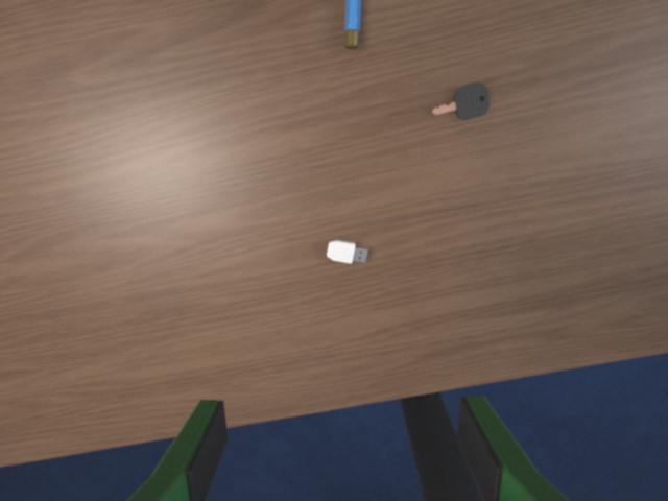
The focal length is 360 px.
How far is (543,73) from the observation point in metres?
0.280

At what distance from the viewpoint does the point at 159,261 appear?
32.6 cm

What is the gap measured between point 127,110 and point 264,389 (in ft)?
0.921

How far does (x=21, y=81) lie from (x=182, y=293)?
0.212 metres

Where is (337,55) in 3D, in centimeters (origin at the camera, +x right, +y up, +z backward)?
(0.3, 15.1, -27.9)

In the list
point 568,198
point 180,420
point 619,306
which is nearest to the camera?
point 568,198

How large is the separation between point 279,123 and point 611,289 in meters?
0.329

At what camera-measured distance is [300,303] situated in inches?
13.18

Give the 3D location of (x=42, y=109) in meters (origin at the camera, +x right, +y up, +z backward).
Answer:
(-0.238, 0.115, -0.293)

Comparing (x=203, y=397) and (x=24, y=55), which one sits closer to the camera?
(x=24, y=55)

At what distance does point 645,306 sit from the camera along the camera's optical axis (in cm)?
33.0

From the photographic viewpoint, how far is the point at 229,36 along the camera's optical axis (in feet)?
0.906

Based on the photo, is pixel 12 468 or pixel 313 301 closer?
pixel 313 301

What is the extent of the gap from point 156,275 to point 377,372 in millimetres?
229

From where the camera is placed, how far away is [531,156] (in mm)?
296

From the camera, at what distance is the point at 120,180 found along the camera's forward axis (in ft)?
1.008

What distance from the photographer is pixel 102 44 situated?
0.279 meters
